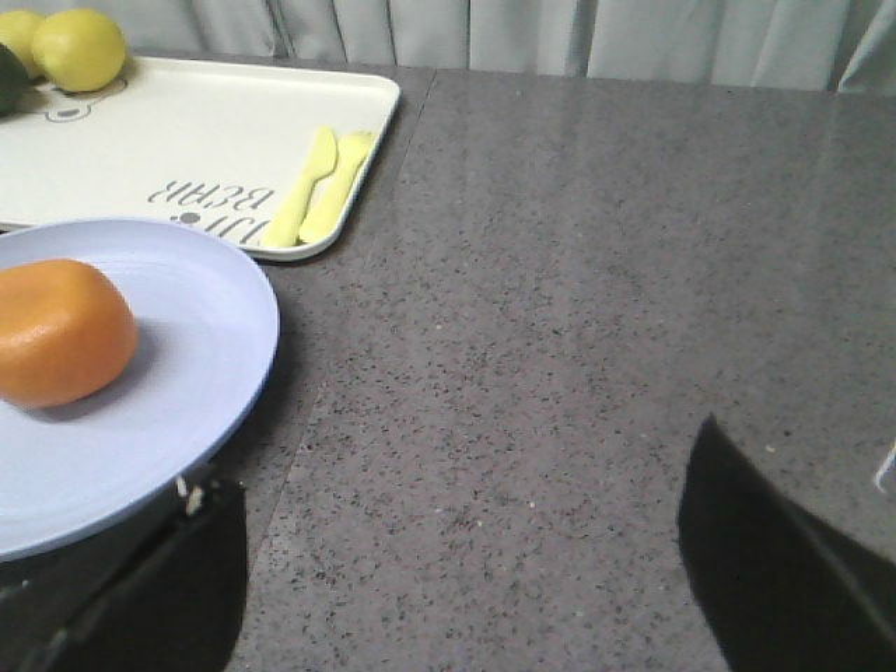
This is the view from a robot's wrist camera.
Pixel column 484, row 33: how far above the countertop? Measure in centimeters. 3.3 centimetres
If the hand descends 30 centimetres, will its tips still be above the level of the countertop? no
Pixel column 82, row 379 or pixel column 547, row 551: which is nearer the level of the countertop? pixel column 547, row 551
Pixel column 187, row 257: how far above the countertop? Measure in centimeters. 1.8 centimetres
